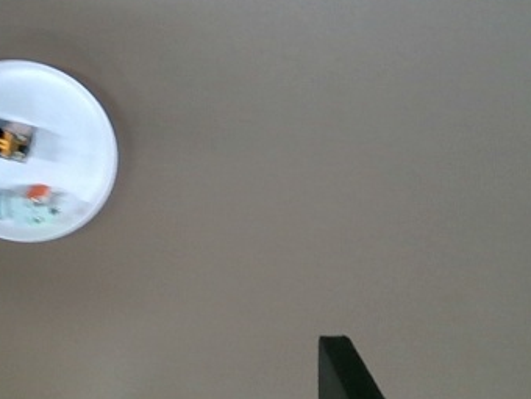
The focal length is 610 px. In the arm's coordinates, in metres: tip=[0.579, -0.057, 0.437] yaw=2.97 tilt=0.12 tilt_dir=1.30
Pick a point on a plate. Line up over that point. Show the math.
Plate: pixel (74, 150)
Going straight down, the gripper lands at: (170, 82)
Gap right in the picture: about -0.095 m
Gap up in the picture: about -0.064 m
Picture right, in the arm's axes = (cos(yaw), sin(yaw)) = (cos(2.97), sin(2.97)) = (-0.985, 0.171)
Picture up, in the arm's axes = (-sin(yaw), cos(yaw)) = (-0.171, -0.985)
Move = gap right * picture right + gap up * picture up = -0.095 * (-0.985, 0.171) + (-0.064) * (-0.171, -0.985) = (0.105, 0.047) m
Goal = tip + move = (0.579, -0.057) + (0.105, 0.047) = (0.684, -0.010) m
Length of the move = sqrt(0.105^2 + 0.047^2) = 0.115 m
Lined up before the move (within 0.02 m)? 0.115 >= 0.02, so no
